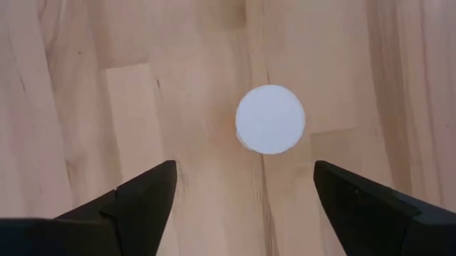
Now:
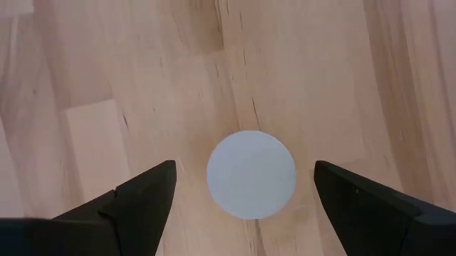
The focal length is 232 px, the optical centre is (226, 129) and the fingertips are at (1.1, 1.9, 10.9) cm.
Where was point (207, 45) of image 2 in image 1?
[232, 22]
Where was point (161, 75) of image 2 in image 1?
[191, 44]
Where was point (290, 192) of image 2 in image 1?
[295, 140]
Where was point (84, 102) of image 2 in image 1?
[122, 64]
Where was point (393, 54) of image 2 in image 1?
[386, 40]
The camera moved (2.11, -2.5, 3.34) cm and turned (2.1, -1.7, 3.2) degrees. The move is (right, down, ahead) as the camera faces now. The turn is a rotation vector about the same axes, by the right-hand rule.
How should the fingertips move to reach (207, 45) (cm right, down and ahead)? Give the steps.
In image 1: (232, 22)
Lens distortion: small
With the camera's turn undone = (232, 22) rotated by (-2.1, 1.7, -3.2) degrees = (233, 32)
Parallax in x = 233 - 207 = 26 px
Pixels from centre = 233 - 226 = 7 px
Depth = (focal length · move right - pixels from centre · move ahead) / parallax = (232 · 2.11 - 7 · 3.34) / 26 = (489.52 - 23.38) / 26 = 466.14 / 26 = 17.9 cm
Right of the camera = (x - centre x) · depth / focal length = (207 - 226) · 17.9 / 232 = -1.5 cm
Down from the camera = (y - centre y) · depth / focal length = (45 - 129) · 17.9 / 232 = -6.5 cm
From the fingertips = (right, down, depth) - fingertips = (-1.5, -6.5, 17.9) - (1.1, 1.9, 10.9) = (-2.6, -8.4, 7.0) cm
Is that point where the fingertips would close? no
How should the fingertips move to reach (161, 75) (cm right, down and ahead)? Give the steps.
In image 1: (191, 44)
Lens distortion: small
With the camera's turn undone = (191, 44) rotated by (-2.1, 1.7, -3.2) degrees = (194, 56)
Parallax in x = 194 - 161 = 33 px
Pixels from centre = 194 - 226 = -32 px
Depth = (focal length · move right - pixels from centre · move ahead) / parallax = (232 · 2.11 - (-32) · 3.34) / 33 = (489.52 - (-106.88)) / 33 = 596.4 / 33 = 18.1 cm
Right of the camera = (x - centre x) · depth / focal length = (161 - 226) · 18.1 / 232 = -5.1 cm
Down from the camera = (y - centre y) · depth / focal length = (75 - 129) · 18.1 / 232 = -4.2 cm
From the fingertips = (right, down, depth) - fingertips = (-5.1, -4.2, 18.1) - (1.1, 1.9, 10.9) = (-6.2, -6.1, 7.2) cm
Is that point where the fingertips would close? no
